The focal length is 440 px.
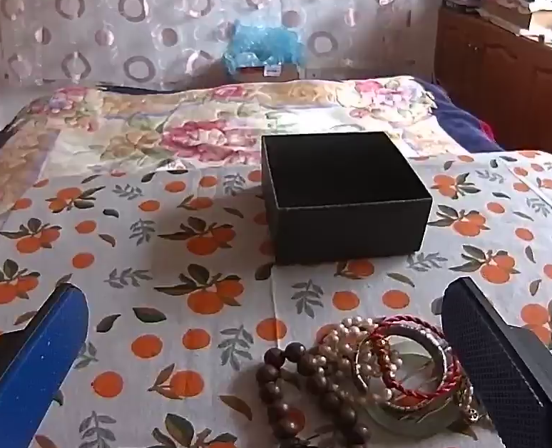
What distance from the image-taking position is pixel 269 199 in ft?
1.228

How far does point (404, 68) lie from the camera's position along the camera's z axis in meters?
2.204

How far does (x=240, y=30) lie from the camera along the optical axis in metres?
2.014

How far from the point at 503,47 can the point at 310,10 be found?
966 mm

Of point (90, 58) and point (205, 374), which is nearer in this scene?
point (205, 374)

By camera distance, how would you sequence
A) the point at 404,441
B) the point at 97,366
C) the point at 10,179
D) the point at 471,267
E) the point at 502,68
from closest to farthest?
1. the point at 404,441
2. the point at 97,366
3. the point at 471,267
4. the point at 10,179
5. the point at 502,68

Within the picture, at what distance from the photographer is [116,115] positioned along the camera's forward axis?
4.276ft

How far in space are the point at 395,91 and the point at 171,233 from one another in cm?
129.0

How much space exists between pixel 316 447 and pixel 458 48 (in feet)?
7.398

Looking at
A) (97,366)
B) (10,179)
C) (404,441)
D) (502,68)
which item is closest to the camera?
(404,441)

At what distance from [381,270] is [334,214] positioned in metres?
0.067

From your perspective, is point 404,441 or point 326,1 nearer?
point 404,441

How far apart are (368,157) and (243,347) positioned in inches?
9.55

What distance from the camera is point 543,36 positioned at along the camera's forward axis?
1437mm

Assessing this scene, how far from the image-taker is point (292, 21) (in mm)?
2031

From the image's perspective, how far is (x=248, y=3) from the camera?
1.953 meters

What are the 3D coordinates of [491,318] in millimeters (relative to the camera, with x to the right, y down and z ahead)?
(48, 23, 89)

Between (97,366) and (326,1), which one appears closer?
(97,366)

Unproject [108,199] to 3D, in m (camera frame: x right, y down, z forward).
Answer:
(-0.171, -0.022, 0.428)

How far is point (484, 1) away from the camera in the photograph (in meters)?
1.702

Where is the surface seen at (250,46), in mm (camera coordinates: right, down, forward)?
(-122, -863, 2018)

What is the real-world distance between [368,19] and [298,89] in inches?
35.50

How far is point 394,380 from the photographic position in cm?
24.6
